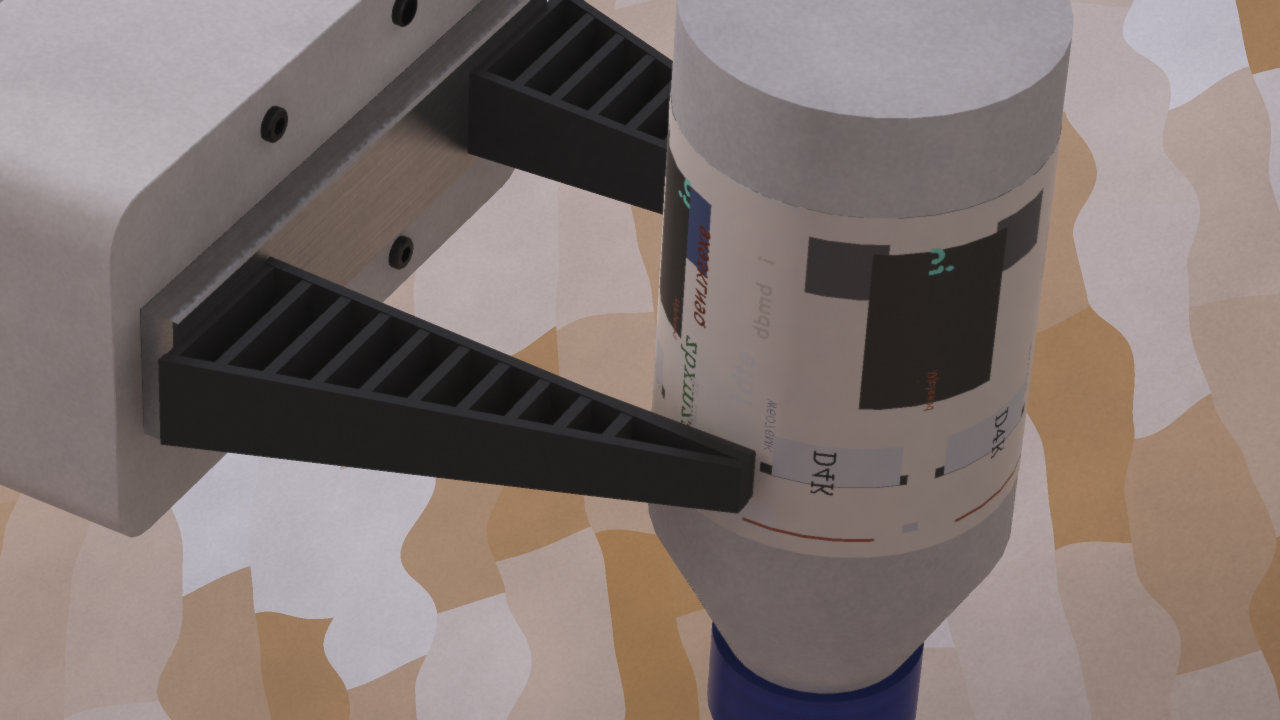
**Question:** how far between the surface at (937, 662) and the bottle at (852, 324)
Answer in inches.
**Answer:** 9.6 inches

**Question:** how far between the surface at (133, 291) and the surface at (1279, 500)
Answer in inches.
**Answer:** 11.1 inches

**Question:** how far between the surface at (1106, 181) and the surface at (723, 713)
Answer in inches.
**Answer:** 10.5 inches

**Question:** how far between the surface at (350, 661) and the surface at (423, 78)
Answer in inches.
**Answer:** 9.2 inches

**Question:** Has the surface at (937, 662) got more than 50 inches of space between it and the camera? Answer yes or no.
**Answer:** no

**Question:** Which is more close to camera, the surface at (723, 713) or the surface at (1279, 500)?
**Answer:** the surface at (723, 713)

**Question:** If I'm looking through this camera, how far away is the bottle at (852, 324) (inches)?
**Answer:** 22.1 inches

